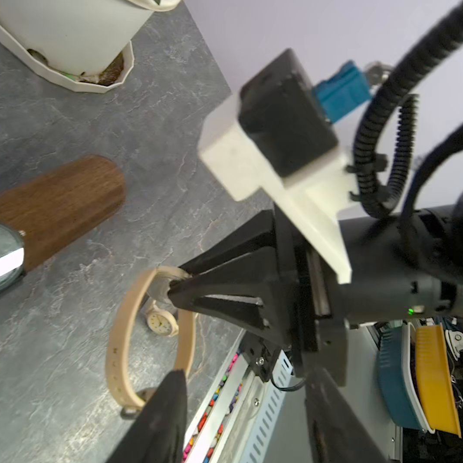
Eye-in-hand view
> In the camera's view, which direction should the gripper travel to reach the beige watch at pixel [120, 350], left or right?
left
> Would nudging the camera leftward bring the beige watch at pixel [120, 350] closer to the middle of the view?
yes
> Would the white pot at pixel [70, 20] sit on the right once the photo is rotated through 180 degrees?
yes
